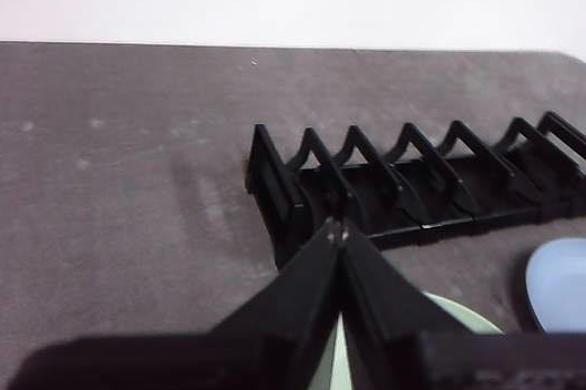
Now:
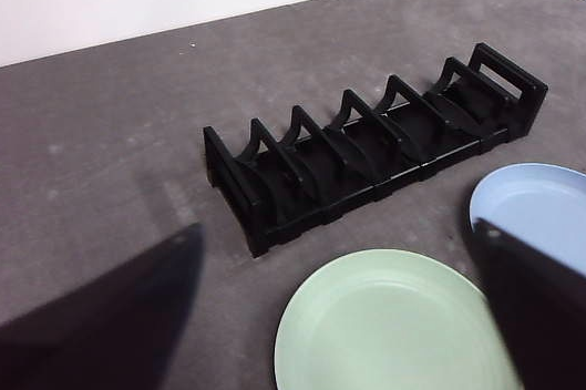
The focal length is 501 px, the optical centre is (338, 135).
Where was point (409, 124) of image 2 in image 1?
[464, 175]
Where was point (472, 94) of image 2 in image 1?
[534, 162]
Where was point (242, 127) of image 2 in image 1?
[287, 144]
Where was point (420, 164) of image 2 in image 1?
[474, 217]
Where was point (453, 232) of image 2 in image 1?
[502, 296]
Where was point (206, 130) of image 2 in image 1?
[258, 127]
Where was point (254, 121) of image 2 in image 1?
[308, 130]
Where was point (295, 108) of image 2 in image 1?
[352, 127]
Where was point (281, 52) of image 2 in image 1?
[339, 87]
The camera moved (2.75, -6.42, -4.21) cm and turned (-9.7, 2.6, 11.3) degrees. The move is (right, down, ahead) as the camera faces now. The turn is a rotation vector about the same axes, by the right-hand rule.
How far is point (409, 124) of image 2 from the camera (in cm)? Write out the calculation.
Same point in image 1: (464, 175)
Lens distortion: small
Without the rotation = (464, 175) rotated by (9.7, -2.6, -11.3) degrees = (438, 67)
Parallax in y = 67 − 124 = -57 px
Pixels from centre = 67 − 135 = -68 px
Depth = (focal length × move down − pixels from centre × move ahead) / parallax = (501 × (-6.42) − (-68) × (-4.21)) / (-57) = (-3216.42 − 286.28) / (-57) = -3502.7 / (-57) = 61.5 cm
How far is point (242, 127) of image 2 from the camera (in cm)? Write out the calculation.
Same point in image 1: (287, 144)
Lens distortion: small
Without the rotation = (287, 144) rotated by (9.7, -2.6, -11.3) degrees = (258, 71)
Parallax in y = 71 − 127 = -56 px
Pixels from centre = 71 − 135 = -64 px
Depth = (focal length × move down − pixels from centre × move ahead) / parallax = (501 × (-6.42) − (-64) × (-4.21)) / (-56) = (-3216.42 − 269.44) / (-56) = -3485.86 / (-56) = 62.2 cm
